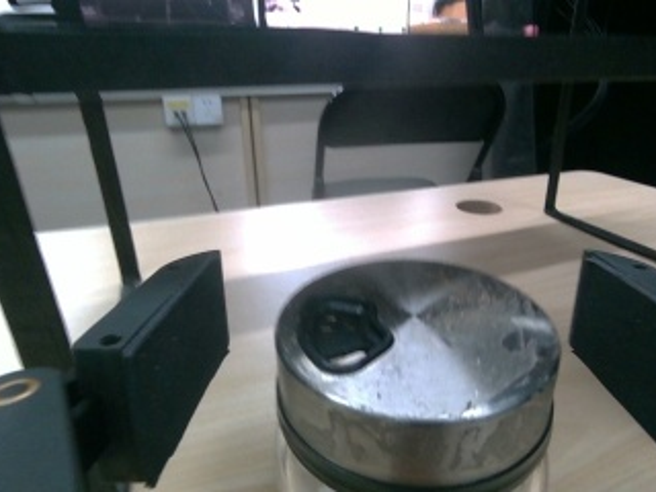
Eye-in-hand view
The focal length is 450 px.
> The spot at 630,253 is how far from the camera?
Looks like 446 millimeters.
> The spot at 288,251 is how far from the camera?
Looks like 469 millimeters.
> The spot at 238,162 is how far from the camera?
Looks like 1599 millimeters.
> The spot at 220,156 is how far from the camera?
Looks like 1573 millimeters.
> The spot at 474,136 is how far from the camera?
Looks like 1166 millimeters.
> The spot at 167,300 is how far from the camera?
Looks like 75 millimeters.
